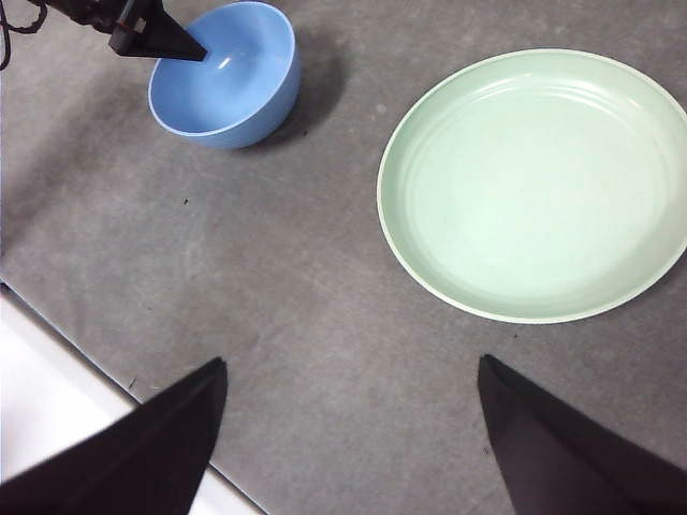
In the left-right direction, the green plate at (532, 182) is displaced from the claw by 12.6 cm right.
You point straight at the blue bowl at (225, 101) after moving 11.5 cm left and 4.3 cm up.
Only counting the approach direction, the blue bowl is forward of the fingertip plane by 36.2 cm.
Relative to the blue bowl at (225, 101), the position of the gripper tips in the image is lower.
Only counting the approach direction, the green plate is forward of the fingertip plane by 23.0 cm.
